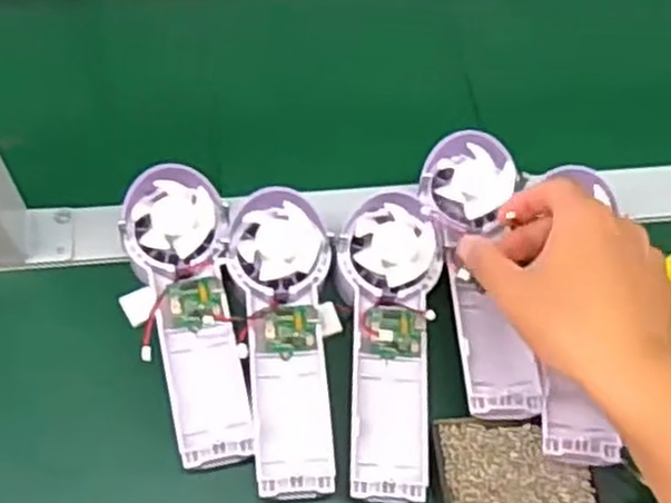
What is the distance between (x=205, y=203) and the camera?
49.7 cm

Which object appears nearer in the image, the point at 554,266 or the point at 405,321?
the point at 554,266

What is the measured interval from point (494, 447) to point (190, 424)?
0.17 metres

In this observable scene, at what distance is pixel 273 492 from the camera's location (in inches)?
17.31

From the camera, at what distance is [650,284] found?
16.30 inches

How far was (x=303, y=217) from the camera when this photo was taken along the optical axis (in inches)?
19.57

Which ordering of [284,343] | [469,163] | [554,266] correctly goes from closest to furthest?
[554,266] < [284,343] < [469,163]

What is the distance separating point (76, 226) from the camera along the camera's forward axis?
536 millimetres

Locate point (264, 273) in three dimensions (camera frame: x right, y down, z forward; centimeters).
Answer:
(-4.2, 1.3, 48.6)

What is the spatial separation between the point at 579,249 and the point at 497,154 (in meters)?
0.12

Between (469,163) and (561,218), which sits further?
(469,163)

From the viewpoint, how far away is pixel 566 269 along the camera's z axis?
41.5cm

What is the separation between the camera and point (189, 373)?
1.536ft

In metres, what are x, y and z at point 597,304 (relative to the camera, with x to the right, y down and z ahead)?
(0.123, 0.025, 0.399)

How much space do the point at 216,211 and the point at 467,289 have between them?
0.514 feet

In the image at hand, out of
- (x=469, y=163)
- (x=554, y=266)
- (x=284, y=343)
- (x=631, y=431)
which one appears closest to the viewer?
(x=631, y=431)

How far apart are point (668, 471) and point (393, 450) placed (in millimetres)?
149

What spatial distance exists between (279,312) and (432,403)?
103mm

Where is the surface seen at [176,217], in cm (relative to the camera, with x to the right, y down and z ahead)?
(-9.6, -2.0, 49.0)

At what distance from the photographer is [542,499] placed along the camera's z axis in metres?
0.46

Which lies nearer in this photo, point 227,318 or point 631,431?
point 631,431

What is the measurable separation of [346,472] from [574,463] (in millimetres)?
124

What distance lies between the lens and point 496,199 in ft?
1.69
